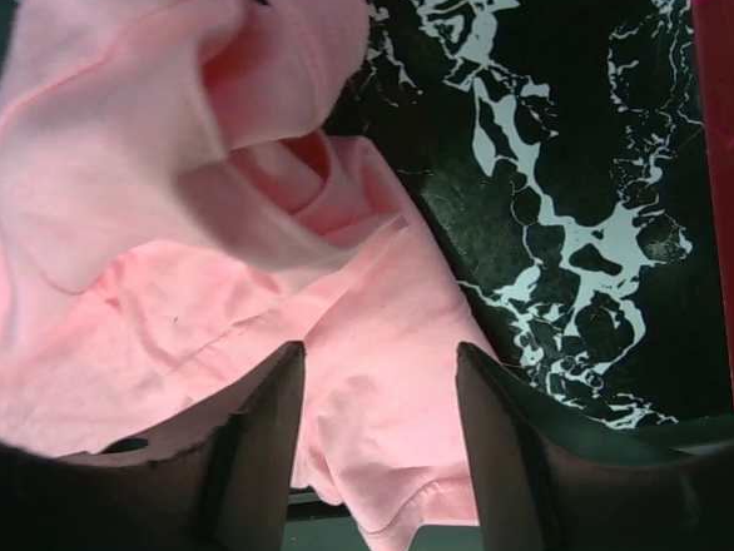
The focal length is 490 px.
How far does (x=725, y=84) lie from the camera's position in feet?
0.419

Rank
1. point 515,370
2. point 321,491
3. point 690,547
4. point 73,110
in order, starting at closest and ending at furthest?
point 690,547, point 73,110, point 515,370, point 321,491

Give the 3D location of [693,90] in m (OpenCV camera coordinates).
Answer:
(0.089, -0.050, 0.130)

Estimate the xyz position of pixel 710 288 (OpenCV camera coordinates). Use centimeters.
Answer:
(11.7, 0.4, 16.1)

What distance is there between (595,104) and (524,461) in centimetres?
10.7

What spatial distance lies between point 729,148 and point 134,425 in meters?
0.327

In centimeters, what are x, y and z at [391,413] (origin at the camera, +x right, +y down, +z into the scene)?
(1.2, 6.7, 23.4)

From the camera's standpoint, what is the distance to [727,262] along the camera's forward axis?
0.154 metres

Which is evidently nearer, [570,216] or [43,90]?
[43,90]

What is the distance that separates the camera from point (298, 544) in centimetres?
34.8

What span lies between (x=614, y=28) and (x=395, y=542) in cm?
26.0

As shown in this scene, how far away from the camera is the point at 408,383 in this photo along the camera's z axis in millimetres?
218

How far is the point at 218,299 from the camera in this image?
0.202 metres

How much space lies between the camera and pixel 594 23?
0.128 meters

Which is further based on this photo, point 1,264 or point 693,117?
point 1,264

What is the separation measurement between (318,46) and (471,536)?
280mm

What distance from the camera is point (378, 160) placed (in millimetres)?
160

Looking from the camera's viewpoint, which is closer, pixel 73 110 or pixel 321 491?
pixel 73 110

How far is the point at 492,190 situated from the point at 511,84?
0.034m

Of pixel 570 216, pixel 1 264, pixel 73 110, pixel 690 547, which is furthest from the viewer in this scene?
pixel 1 264

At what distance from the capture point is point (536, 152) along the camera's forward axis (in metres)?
0.151

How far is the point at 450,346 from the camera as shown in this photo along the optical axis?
195 millimetres
